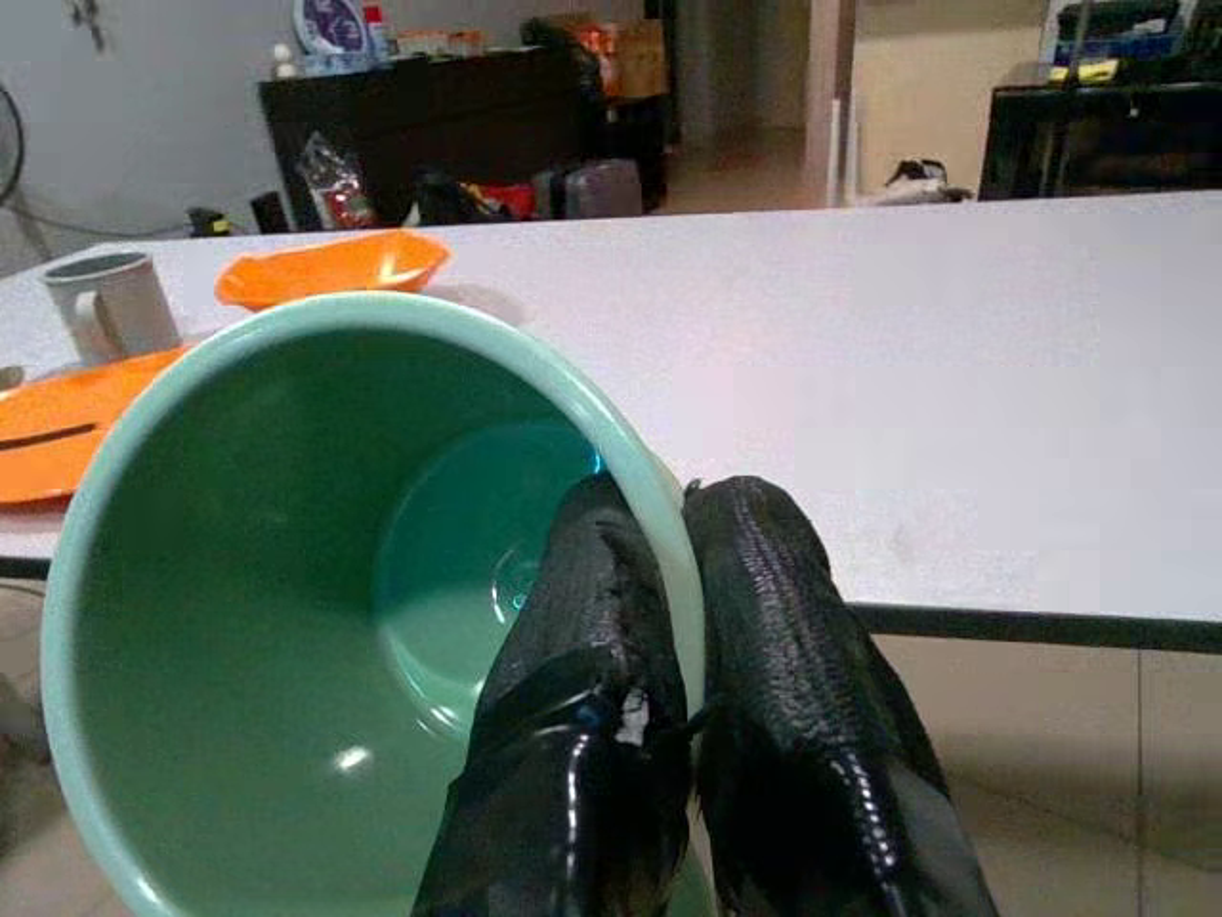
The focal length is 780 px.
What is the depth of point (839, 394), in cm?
43.4
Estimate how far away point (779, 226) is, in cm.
79.8
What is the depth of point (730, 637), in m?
0.065
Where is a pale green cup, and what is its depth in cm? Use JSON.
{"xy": [294, 568], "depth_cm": 12.4}
